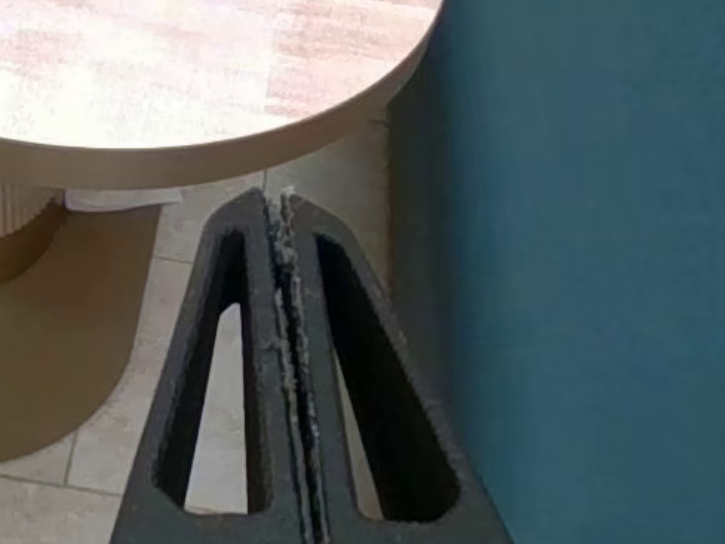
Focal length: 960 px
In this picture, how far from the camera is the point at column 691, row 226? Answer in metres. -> 0.765m
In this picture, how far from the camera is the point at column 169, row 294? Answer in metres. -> 1.143m
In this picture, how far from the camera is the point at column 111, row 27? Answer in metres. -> 0.334m
